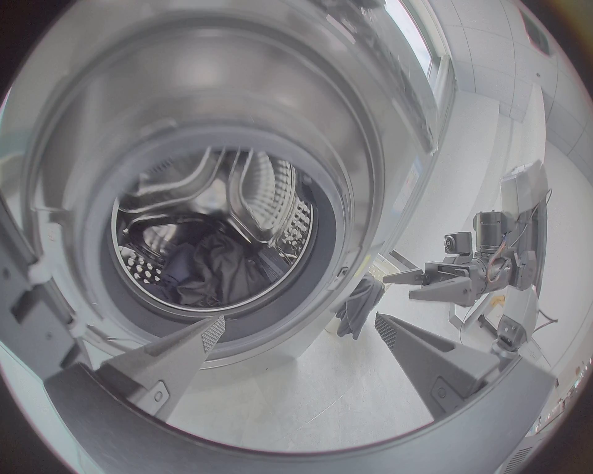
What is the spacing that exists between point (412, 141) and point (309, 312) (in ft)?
1.170

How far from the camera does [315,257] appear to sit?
0.273 m

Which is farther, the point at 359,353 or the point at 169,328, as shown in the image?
the point at 359,353

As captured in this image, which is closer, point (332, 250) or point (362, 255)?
point (332, 250)

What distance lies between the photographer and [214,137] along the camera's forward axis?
3.28 inches

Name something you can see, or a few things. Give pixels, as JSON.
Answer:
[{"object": "steel drum", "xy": [272, 185]}]

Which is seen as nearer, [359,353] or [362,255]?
[362,255]

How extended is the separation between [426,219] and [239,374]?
242.9 cm

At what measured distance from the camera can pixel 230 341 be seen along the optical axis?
233 mm

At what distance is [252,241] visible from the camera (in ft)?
1.645

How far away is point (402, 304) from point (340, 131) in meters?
1.447

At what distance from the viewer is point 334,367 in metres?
0.525

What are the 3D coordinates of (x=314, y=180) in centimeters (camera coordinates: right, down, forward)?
(1.7, -5.3, 14.6)

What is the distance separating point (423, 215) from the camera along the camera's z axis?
177.7 cm

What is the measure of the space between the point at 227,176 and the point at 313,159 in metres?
0.290

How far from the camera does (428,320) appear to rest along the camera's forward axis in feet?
3.292

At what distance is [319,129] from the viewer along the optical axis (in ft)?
0.402

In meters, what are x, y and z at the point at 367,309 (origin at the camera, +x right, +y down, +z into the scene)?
(0.255, 0.259, 0.510)
